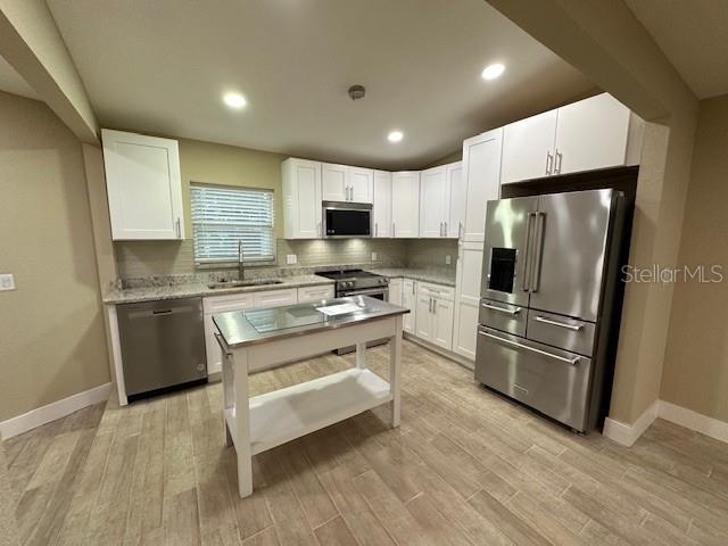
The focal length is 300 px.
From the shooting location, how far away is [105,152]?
2623 millimetres

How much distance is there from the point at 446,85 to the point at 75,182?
3.31m

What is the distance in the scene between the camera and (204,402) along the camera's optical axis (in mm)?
2779

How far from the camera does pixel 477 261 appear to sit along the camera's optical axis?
315cm

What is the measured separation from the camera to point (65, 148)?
2.51m

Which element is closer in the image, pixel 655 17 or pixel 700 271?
pixel 655 17

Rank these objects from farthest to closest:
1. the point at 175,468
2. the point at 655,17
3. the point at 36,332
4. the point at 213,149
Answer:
the point at 213,149
the point at 36,332
the point at 175,468
the point at 655,17

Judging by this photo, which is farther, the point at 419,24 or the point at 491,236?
the point at 491,236

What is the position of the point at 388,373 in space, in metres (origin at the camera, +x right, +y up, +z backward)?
(0.27, -1.10, -3.32)

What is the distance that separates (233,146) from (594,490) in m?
4.40

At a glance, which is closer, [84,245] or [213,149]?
[84,245]

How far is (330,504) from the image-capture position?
5.82 feet

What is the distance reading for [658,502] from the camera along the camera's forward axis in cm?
179

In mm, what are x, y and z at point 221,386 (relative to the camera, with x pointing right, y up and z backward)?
(-1439, -1141, -3064)

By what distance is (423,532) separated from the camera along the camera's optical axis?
1.60 meters

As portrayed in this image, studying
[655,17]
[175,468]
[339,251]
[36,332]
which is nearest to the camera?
[655,17]

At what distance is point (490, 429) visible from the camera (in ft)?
7.93

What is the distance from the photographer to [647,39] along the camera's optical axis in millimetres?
1704

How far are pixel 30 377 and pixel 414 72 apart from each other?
3.96 meters

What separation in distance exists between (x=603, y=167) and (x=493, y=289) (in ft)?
4.03

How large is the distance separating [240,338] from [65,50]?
211cm

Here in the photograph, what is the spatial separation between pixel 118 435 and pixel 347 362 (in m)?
2.14

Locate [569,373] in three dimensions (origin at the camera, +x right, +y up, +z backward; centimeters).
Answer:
(156, -76, -231)
